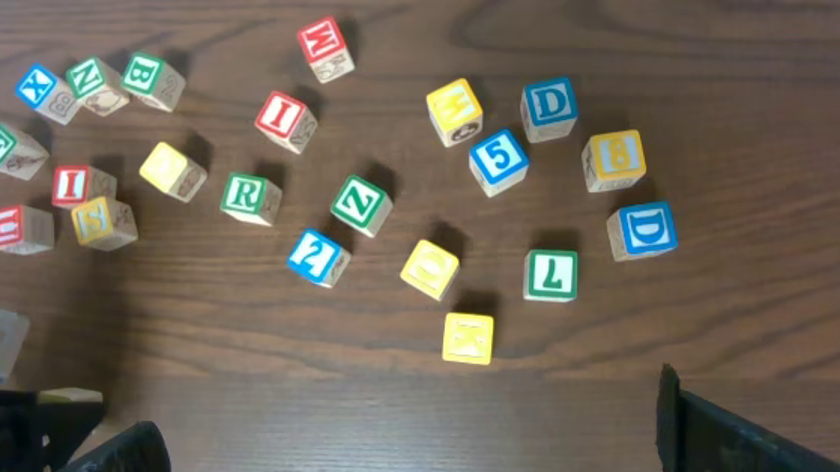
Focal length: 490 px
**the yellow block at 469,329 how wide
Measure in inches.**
My estimate is 1.2in.

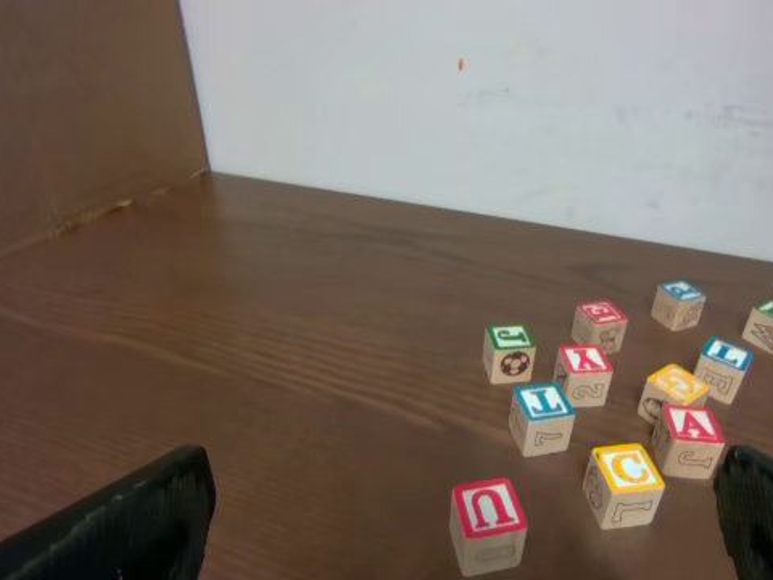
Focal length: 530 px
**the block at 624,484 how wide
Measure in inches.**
My estimate is 1.7in.

